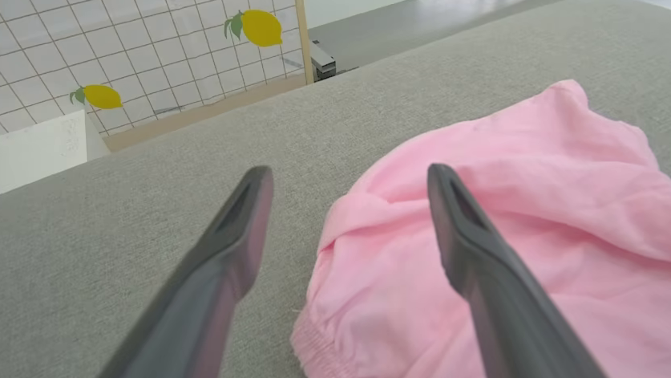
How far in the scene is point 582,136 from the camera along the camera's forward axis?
0.836 feet

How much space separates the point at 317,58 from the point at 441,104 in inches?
25.73

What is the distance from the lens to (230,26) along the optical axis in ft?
2.443

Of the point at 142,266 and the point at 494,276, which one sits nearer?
the point at 494,276

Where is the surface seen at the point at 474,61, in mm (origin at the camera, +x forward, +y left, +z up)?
(375, -137, 126)

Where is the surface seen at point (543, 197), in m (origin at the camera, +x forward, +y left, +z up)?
(0.214, -0.113, -0.004)

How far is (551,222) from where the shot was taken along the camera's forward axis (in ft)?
0.729

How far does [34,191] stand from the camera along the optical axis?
0.294 m

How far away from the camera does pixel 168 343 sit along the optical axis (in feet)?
0.213

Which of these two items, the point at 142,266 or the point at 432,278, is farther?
the point at 142,266

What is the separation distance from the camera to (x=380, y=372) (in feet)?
0.550

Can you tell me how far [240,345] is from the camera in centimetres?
19.9

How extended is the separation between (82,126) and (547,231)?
74.9 cm

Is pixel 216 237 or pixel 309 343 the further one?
pixel 309 343

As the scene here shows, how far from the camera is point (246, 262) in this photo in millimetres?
86

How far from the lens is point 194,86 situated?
792 mm

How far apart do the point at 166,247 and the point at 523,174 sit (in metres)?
0.213

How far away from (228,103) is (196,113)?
0.072 m

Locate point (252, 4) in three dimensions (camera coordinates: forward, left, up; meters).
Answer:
(0.735, 0.164, 0.364)

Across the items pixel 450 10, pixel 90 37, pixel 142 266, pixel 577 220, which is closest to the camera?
pixel 577 220

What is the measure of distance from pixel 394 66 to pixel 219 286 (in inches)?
13.87

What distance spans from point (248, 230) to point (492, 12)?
4.358 feet

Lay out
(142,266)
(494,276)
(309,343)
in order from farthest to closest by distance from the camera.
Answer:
1. (142,266)
2. (309,343)
3. (494,276)
